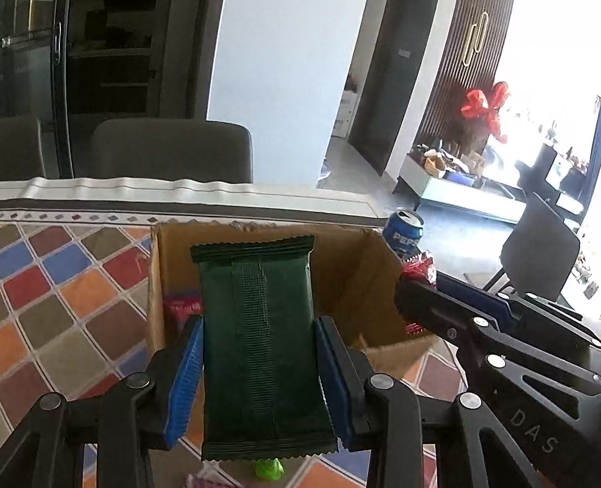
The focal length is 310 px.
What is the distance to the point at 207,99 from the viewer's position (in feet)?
3.802

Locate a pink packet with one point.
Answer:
[186, 308]

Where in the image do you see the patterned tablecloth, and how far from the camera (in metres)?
(13, 306), 0.266 metres

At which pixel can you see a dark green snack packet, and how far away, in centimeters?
(258, 286), 11.6 centimeters

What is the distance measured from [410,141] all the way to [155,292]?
2.651 meters

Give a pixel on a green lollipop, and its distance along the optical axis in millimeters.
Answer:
(269,469), 223 millimeters

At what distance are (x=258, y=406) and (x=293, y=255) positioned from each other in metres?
0.060

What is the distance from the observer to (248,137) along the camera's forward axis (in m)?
0.646

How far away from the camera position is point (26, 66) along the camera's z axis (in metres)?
1.503

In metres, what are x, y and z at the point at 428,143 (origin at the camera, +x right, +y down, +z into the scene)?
(1.137, -0.863, 2.413)

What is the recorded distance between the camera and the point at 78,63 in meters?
2.105

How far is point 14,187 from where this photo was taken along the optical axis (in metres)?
0.439

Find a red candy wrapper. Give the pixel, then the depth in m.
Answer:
(418, 267), 0.141 m

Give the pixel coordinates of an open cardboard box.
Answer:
(363,276)

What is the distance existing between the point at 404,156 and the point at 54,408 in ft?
9.173

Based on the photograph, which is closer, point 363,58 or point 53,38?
point 53,38

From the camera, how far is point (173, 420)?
0.066 m

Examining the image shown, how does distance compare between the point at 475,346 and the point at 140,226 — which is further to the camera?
the point at 140,226

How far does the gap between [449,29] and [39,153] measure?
8.727ft

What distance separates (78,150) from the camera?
1942 millimetres

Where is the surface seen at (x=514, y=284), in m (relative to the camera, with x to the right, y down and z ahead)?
(1.059, 0.190, 1.229)

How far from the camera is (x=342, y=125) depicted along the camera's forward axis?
11.367 feet

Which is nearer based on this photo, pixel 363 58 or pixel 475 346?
pixel 475 346
